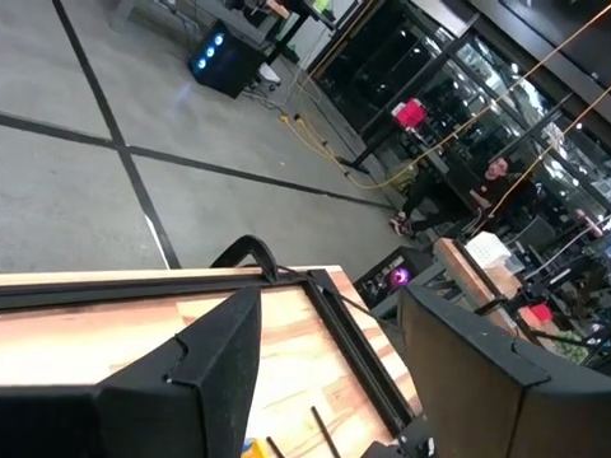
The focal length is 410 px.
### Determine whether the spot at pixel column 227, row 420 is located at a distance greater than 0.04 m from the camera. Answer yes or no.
Yes

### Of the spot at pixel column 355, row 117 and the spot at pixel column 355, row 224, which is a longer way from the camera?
The spot at pixel column 355, row 117

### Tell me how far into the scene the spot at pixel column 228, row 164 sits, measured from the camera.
Roughly 2.92 m

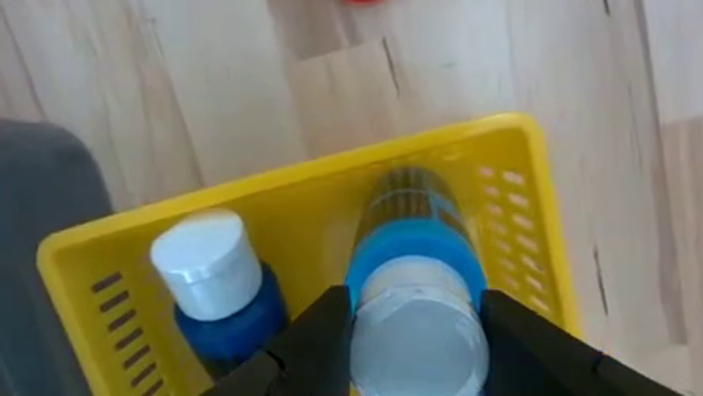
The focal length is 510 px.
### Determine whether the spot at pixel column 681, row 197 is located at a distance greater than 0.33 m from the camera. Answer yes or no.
No

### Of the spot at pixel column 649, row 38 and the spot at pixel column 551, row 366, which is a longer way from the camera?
The spot at pixel column 649, row 38

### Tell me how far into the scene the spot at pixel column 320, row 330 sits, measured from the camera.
Roughly 0.08 m

